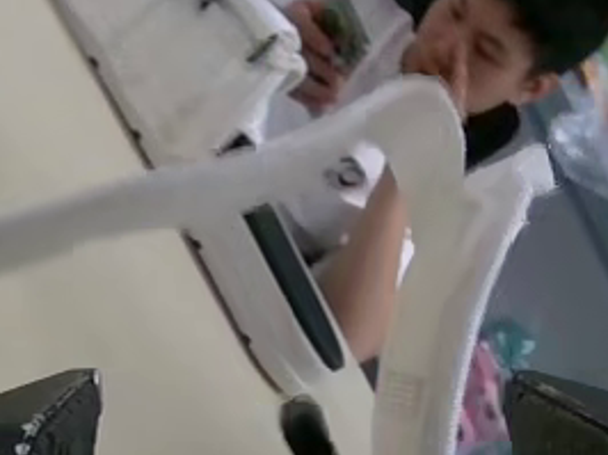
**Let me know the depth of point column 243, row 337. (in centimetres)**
About 38.1 centimetres.

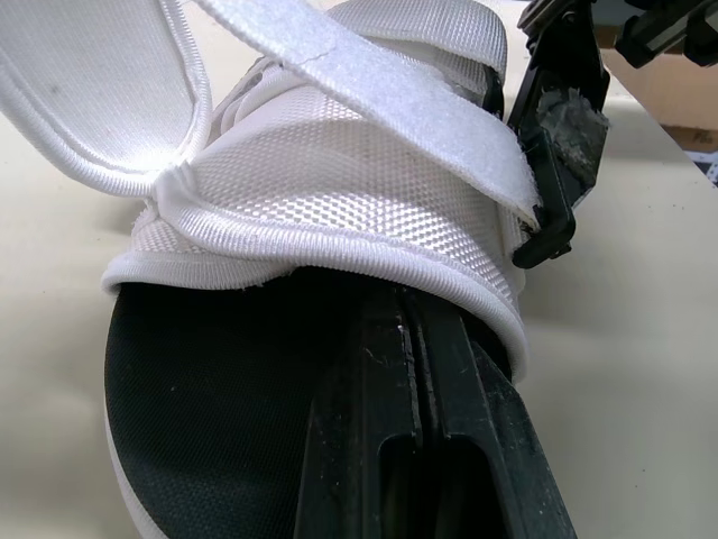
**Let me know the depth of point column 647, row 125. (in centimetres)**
About 23.0 centimetres.

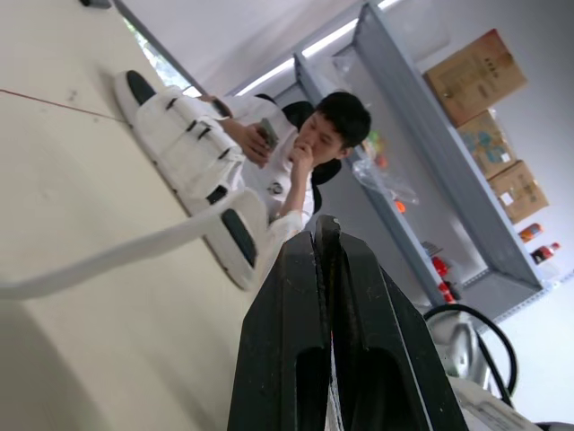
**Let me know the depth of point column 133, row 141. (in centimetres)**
About 31.2 centimetres.

